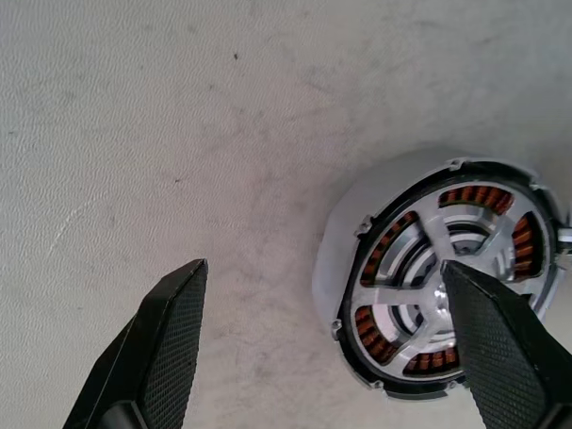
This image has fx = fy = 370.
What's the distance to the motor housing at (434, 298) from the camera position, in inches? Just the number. 4.9
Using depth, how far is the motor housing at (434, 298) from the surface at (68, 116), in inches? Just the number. 5.0
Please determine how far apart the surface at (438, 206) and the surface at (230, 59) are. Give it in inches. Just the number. 3.2
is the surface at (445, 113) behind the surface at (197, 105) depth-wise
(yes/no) Yes.
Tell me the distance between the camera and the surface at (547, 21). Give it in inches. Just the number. 5.4
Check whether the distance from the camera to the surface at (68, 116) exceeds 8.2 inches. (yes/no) No.
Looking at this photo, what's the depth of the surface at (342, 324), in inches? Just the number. 4.9
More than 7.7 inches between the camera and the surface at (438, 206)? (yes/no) No.
